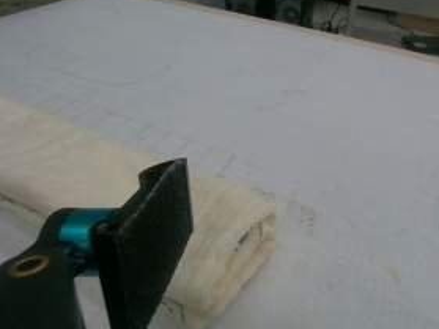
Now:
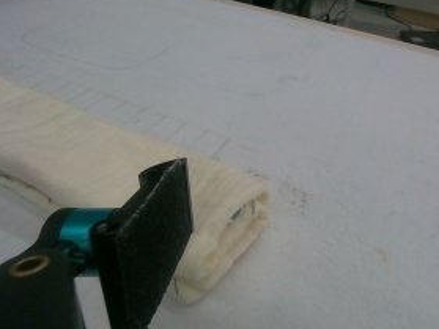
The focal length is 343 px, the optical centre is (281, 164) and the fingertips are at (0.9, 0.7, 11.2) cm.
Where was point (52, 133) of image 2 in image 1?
[56, 154]
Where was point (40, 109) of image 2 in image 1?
[43, 129]
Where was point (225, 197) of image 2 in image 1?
[232, 219]
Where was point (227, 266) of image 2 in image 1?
[235, 292]
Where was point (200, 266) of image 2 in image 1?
[207, 295]
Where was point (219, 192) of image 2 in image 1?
[225, 214]
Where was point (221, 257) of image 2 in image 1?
[228, 283]
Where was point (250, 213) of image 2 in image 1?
[258, 235]
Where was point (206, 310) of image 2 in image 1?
out of view
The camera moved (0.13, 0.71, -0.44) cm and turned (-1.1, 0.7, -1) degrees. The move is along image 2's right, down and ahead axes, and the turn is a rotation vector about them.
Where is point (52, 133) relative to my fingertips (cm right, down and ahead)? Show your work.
In image 1: (56, 154)
Lens distortion: small, but the parallax is too slight for a reliable depth
Depth ≈ 21.4 cm
Right of the camera = (x - centre x) × depth / focal length = (52 - 281) × 21.4 / 343 = -14.3 cm
Down from the camera = (y - centre y) × depth / focal length = (133 - 164) × 21.4 / 343 = -1.9 cm
Offset = (right, down, depth) - fingertips = (-14.3, -1.9, 21.4) - (0.9, 0.7, 11.2) = (-15.2, -2.6, 10.2) cm
Between the fingers? no
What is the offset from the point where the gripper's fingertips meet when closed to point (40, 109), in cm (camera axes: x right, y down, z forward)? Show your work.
In image 1: (43, 129)
Lens distortion: small
Corrected for the turn = (43, 129) rotated by (1.1, -0.7, 1) degrees = (37, 118)
Shift in y = 118 - 109 = 9 px, too small to triangulate
Depth ≈ 23.4 cm
Right of the camera ≈ -16.6 cm
Down from the camera ≈ -3.8 cm
Offset = (right, down, depth) - fingertips = (-16.6, -3.8, 23.4) - (0.9, 0.7, 11.2) = (-17.5, -4.5, 12.2) cm
Between the fingers? no
